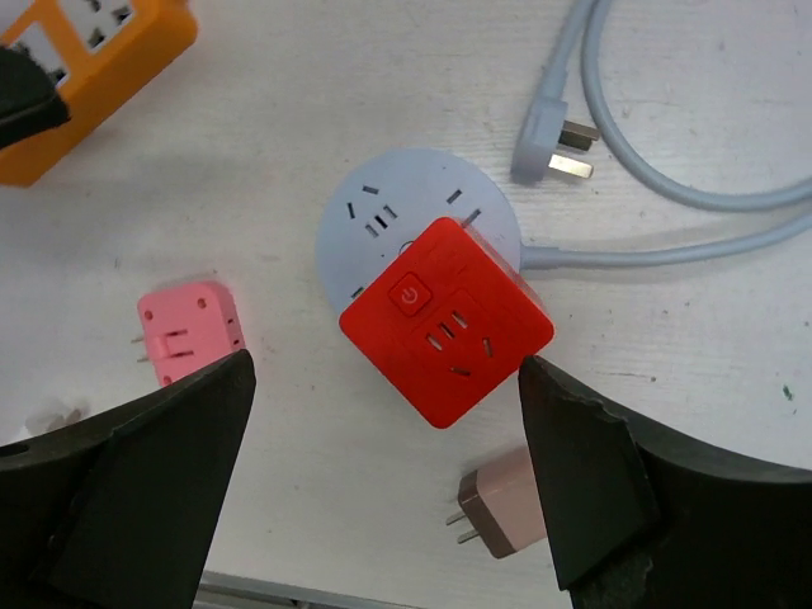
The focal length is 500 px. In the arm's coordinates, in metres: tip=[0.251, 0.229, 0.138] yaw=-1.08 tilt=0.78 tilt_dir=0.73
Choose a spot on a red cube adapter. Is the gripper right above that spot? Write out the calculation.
Red cube adapter: at (449, 320)
Going straight down, the gripper lands at: (410, 345)
Error right in the image ≈ 0.014 m
Error up in the image ≈ 0.009 m
Image right, in the arm's axes = (cos(yaw), sin(yaw)) = (cos(-1.08), sin(-1.08)) = (0.471, -0.882)
Image up, in the arm's axes = (-sin(yaw), cos(yaw)) = (0.882, 0.471)
Move = error right × image right + error up × image up = 0.014 × (0.471, -0.882) + 0.009 × (0.882, 0.471) = (0.015, -0.008) m
Goal = tip + move = (0.251, 0.229) + (0.015, -0.008) = (0.266, 0.221) m
Distance to move = √(0.015² + (-0.008)²) = 0.017 m
Lined up (within 0.02 m)? 0.017 < 0.02, so yes
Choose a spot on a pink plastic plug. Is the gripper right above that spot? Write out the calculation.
Pink plastic plug: at (190, 320)
Going straight down, the gripper lands at: (410, 345)
Error right in the image ≈ -0.144 m
Error up in the image ≈ -0.008 m, after correcting for the viewing angle (in raw pixels, the point is above the landing spot)
Image right, in the arm's axes = (cos(yaw), sin(yaw)) = (cos(-1.08), sin(-1.08)) = (0.471, -0.882)
Image up, in the arm's axes = (-sin(yaw), cos(yaw)) = (0.882, 0.471)
Move = error right × image right + error up × image up = -0.144 × (0.471, -0.882) + (-0.008) × (0.882, 0.471) = (-0.075, 0.123) m
Goal = tip + move = (0.251, 0.229) + (-0.075, 0.123) = (0.176, 0.352) m
Distance to move = √((-0.075)² + 0.123²) = 0.144 m
Lined up (within 0.02 m)? 0.144 ≥ 0.02, so no
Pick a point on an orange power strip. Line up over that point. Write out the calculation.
Orange power strip: at (99, 50)
Going straight down, the gripper lands at: (410, 345)
Error right in the image ≈ -0.177 m
Error up in the image ≈ 0.134 m
Image right, in the arm's axes = (cos(yaw), sin(yaw)) = (cos(-1.08), sin(-1.08)) = (0.471, -0.882)
Image up, in the arm's axes = (-sin(yaw), cos(yaw)) = (0.882, 0.471)
Move = error right × image right + error up × image up = -0.177 × (0.471, -0.882) + 0.134 × (0.882, 0.471) = (0.035, 0.219) m
Goal = tip + move = (0.251, 0.229) + (0.035, 0.219) = (0.286, 0.448) m
Distance to move = √(0.035² + 0.219²) = 0.222 m
Lined up before moving (within 0.02 m)? 0.222 ≥ 0.02, so no
